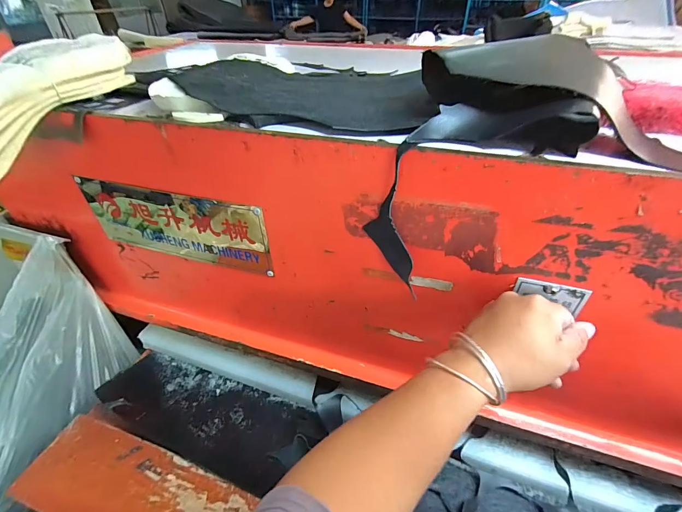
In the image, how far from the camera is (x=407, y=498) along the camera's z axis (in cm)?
23.6

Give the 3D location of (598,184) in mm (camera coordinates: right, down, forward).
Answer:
(186, -52, 241)

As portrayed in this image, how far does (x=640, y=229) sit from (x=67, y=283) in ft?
2.340

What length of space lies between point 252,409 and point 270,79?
1.625ft

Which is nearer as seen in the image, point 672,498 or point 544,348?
point 544,348

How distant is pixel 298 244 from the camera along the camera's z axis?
1.244 feet

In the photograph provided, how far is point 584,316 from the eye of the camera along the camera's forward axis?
0.310 m

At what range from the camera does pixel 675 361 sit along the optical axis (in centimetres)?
31.0

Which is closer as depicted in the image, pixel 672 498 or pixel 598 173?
pixel 598 173

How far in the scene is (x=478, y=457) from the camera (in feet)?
1.493

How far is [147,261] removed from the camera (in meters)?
0.509

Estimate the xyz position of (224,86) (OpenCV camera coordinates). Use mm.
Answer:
(-134, -194, 380)

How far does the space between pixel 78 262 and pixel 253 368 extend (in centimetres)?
33.4

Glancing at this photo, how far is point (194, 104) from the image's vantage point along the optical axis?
338 millimetres

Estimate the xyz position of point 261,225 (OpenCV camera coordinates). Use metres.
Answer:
(-0.091, -0.035, 0.380)

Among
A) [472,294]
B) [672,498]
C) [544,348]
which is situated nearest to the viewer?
[544,348]

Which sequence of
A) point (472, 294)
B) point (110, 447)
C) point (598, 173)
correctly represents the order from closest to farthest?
point (598, 173)
point (472, 294)
point (110, 447)

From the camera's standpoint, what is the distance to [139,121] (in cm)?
34.3

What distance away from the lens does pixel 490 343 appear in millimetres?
270

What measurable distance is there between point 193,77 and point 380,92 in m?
0.215

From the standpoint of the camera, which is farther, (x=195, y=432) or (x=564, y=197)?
(x=195, y=432)

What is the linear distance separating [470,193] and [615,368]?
9.70 inches

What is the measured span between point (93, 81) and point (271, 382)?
0.487 meters
